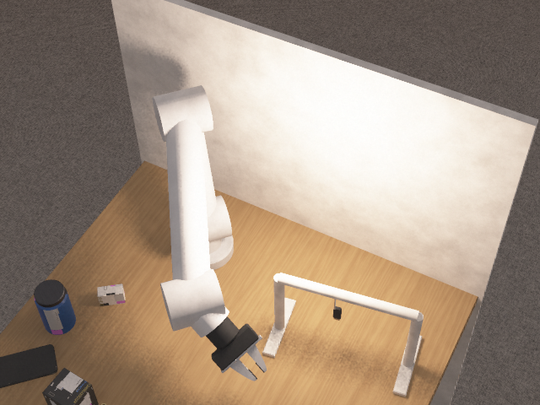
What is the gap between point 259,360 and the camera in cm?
188.4

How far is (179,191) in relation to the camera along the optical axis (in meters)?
1.911

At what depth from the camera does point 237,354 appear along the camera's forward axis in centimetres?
186.2

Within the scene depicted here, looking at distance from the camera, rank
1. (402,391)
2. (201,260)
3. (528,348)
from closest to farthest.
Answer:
(201,260), (402,391), (528,348)

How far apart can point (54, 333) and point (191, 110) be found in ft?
2.045

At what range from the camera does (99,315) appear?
213.5 centimetres

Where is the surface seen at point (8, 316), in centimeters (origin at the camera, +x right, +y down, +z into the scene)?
(-88.2, 38.5, 300.3)

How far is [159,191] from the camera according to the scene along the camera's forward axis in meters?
2.379

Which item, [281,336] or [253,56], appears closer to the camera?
[253,56]

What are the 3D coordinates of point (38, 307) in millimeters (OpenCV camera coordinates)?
(-525, 238, 2019)

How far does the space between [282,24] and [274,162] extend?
1.913 meters

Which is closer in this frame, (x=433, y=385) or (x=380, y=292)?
(x=433, y=385)

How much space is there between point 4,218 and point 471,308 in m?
1.858

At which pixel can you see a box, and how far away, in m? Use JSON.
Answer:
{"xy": [110, 294], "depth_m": 2.119}

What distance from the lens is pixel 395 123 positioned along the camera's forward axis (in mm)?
1870

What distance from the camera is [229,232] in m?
2.142

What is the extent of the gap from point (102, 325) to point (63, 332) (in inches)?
3.58

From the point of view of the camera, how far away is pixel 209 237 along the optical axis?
6.996ft
